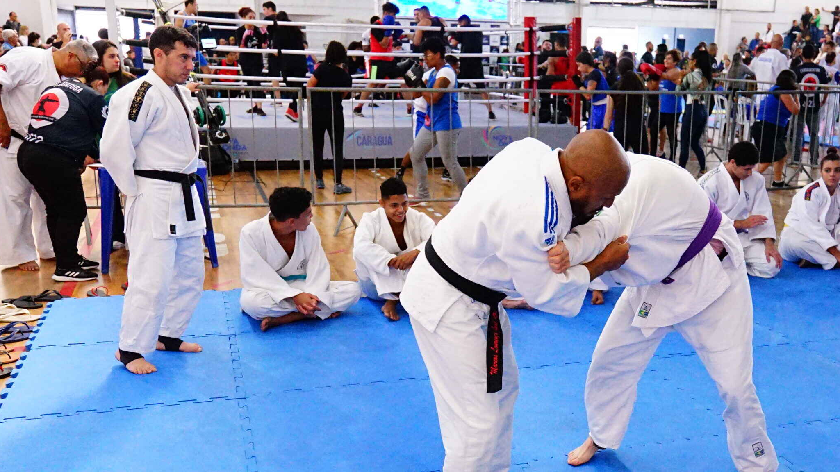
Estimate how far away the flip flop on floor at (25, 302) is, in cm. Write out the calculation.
Edges: (3, 302), (39, 302)
True size ≈ 21.6 cm
Size in the image = 39 − 3 = 36 px
Focal length ≈ 780 px
Distance from the camera = focal length × true size / size in the image = 780 × 21.6 / 36 = 468.0 cm
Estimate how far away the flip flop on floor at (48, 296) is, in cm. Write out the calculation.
Edges: (33, 300), (62, 295)
True size ≈ 18.0 cm
Size in the image = √((62 − 33)² + (300 − 295)²) = 29 px
Distance from the camera = focal length × true size / size in the image = 780 × 18.0 / 29 = 484.1 cm
